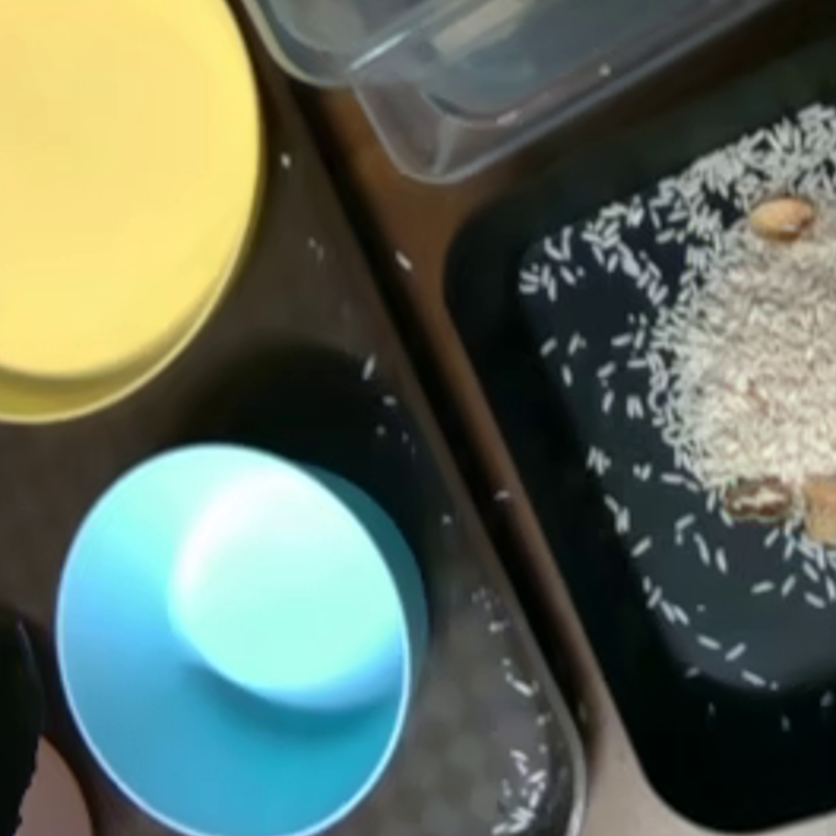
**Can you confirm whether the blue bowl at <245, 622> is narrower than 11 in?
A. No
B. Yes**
B.

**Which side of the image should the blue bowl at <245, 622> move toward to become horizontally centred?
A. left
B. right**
B.

